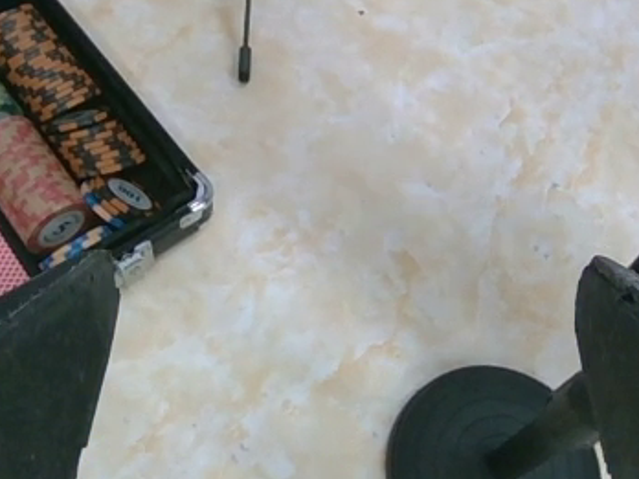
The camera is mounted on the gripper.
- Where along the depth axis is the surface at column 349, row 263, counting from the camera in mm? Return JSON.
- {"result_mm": 465}
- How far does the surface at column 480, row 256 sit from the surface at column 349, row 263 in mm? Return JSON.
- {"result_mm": 79}
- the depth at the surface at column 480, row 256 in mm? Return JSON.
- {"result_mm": 475}
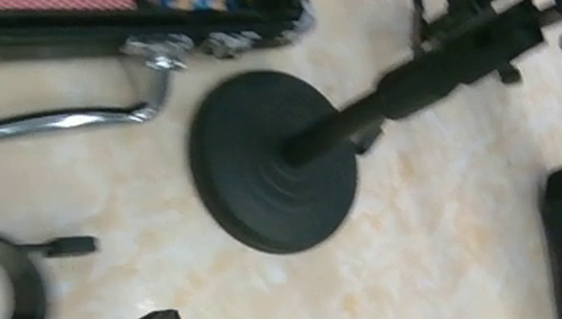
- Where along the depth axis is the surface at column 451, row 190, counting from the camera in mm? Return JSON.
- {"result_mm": 490}
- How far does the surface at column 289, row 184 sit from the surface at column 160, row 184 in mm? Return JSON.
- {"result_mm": 72}
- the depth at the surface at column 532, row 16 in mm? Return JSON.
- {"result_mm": 259}
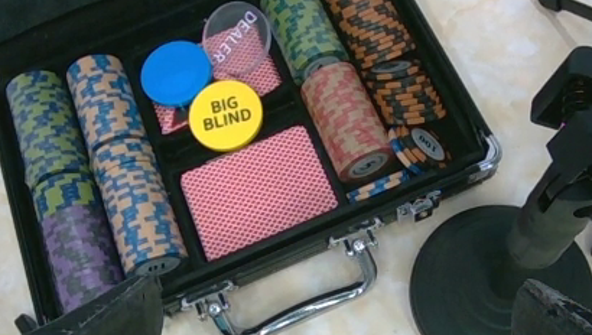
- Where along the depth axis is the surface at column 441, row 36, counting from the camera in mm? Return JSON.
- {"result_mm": 454}
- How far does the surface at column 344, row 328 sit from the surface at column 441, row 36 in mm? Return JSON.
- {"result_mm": 220}
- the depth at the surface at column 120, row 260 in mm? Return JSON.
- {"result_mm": 389}
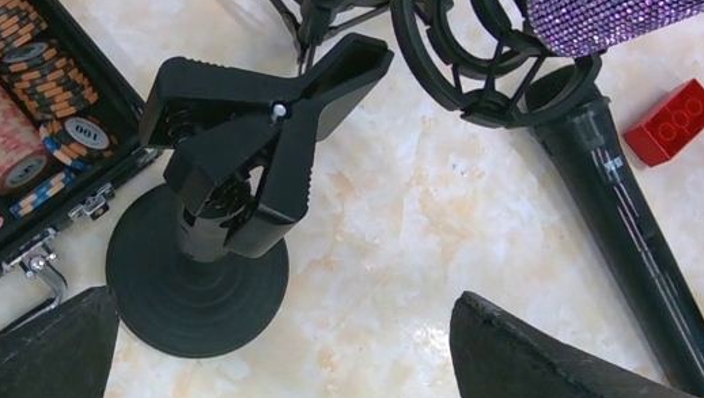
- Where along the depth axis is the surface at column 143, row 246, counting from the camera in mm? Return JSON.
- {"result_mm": 333}
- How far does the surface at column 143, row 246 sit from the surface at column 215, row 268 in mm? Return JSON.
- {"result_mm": 45}
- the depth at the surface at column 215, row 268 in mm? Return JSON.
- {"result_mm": 336}
